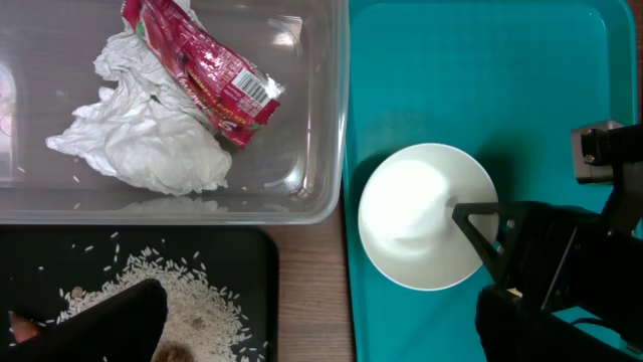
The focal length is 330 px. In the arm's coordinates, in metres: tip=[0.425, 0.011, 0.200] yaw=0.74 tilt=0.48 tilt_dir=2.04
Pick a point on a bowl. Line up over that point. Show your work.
Bowl: pixel (429, 177)
Spot straight below the gripper: (291, 221)
Offset right in the picture ≈ 0.128 m
Offset up in the picture ≈ 0.041 m
Picture right, in the arm's axes = (cos(yaw), sin(yaw)) = (cos(0.74), sin(0.74)) = (0.738, 0.674)
Picture up, in the arm's axes = (-sin(yaw), cos(yaw)) = (-0.674, 0.738)
Move = offset right * picture right + offset up * picture up = 0.128 * (0.738, 0.674) + 0.041 * (-0.674, 0.738) = (0.067, 0.117) m
Target = tip + move = (0.425, 0.011) + (0.067, 0.117) = (0.492, 0.128) m
Distance to move = sqrt(0.067^2 + 0.117^2) = 0.135 m
Lined up before the move (within 0.02 m)? 0.135 >= 0.02, so no
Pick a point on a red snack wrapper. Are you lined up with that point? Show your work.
Red snack wrapper: pixel (235, 94)
Spot straight below the gripper: (291, 221)
Offset right in the picture ≈ -0.047 m
Offset up in the picture ≈ 0.106 m
Picture right, in the arm's axes = (cos(yaw), sin(yaw)) = (cos(0.74), sin(0.74)) = (0.738, 0.674)
Picture up, in the arm's axes = (-sin(yaw), cos(yaw)) = (-0.674, 0.738)
Move = offset right * picture right + offset up * picture up = -0.047 * (0.738, 0.674) + 0.106 * (-0.674, 0.738) = (-0.106, 0.047) m
Target = tip + move = (0.425, 0.011) + (-0.106, 0.047) = (0.319, 0.058) m
Distance to move = sqrt((-0.106)^2 + 0.047^2) = 0.116 m
Lined up (within 0.02 m)? 0.116 >= 0.02, so no
